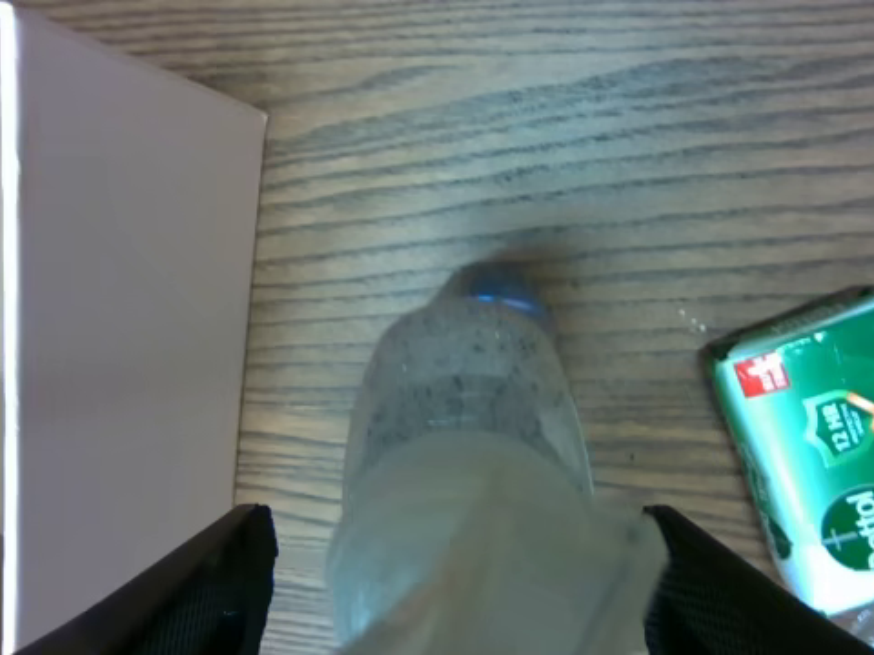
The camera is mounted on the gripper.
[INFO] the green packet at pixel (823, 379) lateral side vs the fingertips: right
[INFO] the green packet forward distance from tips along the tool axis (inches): 2.9
